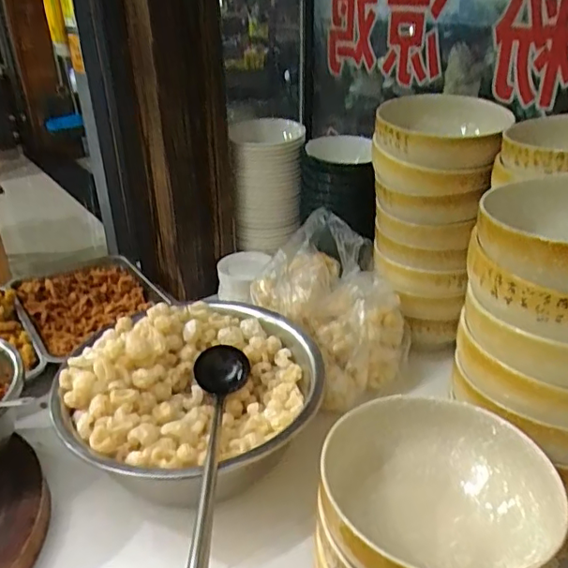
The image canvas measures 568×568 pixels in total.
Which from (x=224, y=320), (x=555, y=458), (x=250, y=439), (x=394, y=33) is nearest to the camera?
(x=555, y=458)

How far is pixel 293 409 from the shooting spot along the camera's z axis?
28.64 inches

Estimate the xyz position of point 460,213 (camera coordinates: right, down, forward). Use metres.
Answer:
(0.263, -0.105, 0.800)

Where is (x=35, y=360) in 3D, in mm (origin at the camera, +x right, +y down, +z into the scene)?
(-416, 128, 898)

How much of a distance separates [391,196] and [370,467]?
428 mm

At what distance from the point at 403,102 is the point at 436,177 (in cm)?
16.1

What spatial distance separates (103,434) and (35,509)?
134 mm

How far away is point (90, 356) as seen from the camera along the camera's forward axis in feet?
2.408

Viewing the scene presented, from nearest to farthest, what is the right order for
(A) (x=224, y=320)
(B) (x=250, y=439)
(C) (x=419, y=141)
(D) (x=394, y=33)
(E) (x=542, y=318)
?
(E) (x=542, y=318) → (B) (x=250, y=439) → (C) (x=419, y=141) → (A) (x=224, y=320) → (D) (x=394, y=33)

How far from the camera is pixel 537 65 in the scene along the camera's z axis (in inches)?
32.07

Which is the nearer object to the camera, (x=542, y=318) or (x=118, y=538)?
(x=542, y=318)

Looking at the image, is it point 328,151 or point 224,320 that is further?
point 328,151

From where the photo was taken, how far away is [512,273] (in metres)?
0.475

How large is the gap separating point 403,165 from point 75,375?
53.9 centimetres

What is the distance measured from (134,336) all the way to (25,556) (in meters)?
0.296

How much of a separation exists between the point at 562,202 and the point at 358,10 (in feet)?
2.225

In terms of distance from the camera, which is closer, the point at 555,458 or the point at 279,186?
the point at 555,458

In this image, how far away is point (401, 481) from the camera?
1.822 feet

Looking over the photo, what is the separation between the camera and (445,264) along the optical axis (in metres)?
0.858

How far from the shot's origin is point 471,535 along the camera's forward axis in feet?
1.611

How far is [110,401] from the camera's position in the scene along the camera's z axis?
0.682m

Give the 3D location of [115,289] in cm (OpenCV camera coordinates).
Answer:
(-34.7, 1.1, 111.0)

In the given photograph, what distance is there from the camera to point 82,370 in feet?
2.345
